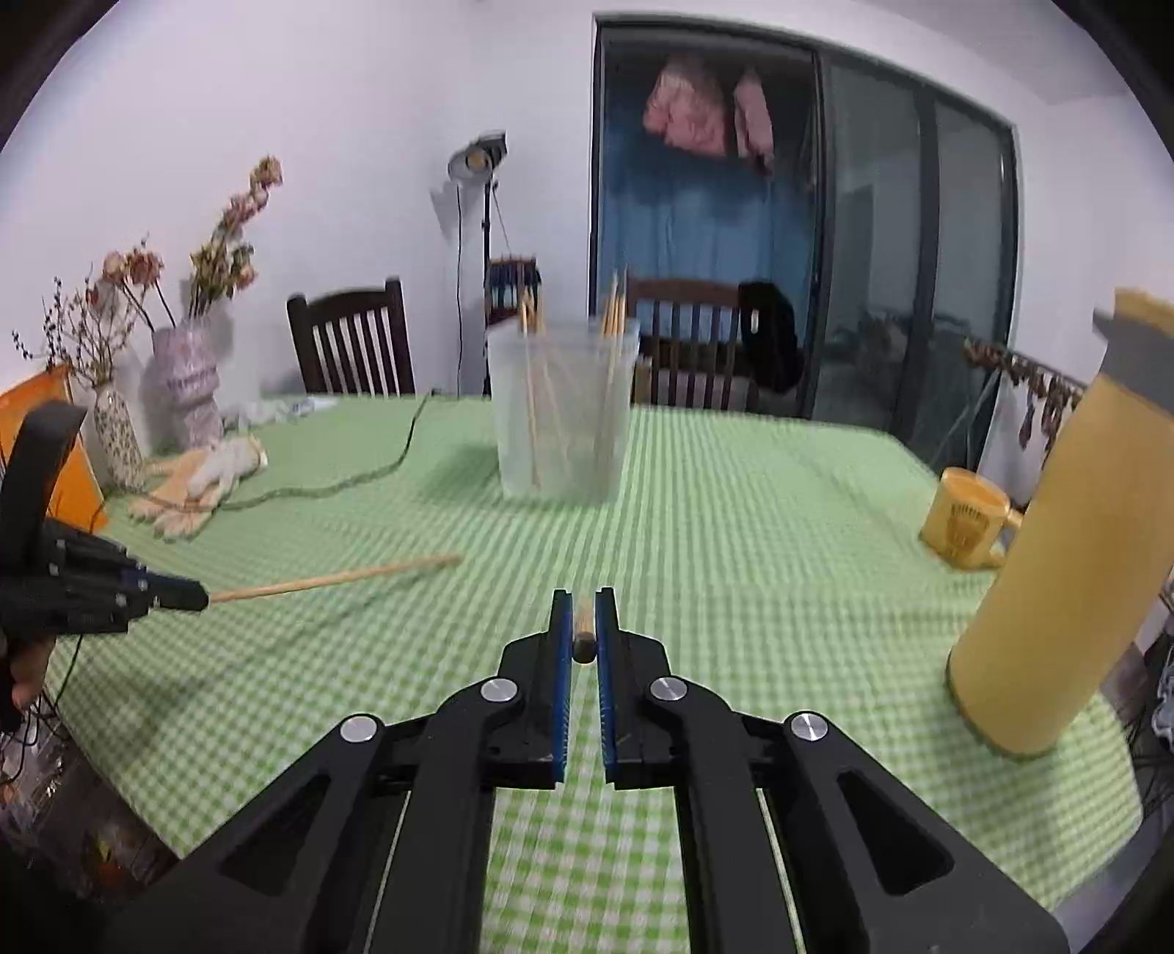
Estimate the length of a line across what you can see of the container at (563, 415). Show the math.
Actual size ≈ 13.7 cm
Opposite edges: (493, 412), (630, 412)
Size in pixels = 630 - 493 = 137 px
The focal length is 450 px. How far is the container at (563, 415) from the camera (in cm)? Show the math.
Depth = focal length × actual size / size in pixels = 450 × 13.7 / 137 = 45.0 cm
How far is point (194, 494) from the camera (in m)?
0.41
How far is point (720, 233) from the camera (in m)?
2.66
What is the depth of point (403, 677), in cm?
26.6
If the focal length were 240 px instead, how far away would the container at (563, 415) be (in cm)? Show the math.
Depth = focal length × actual size / size in pixels = 240 × 13.7 / 137 = 24.0 cm
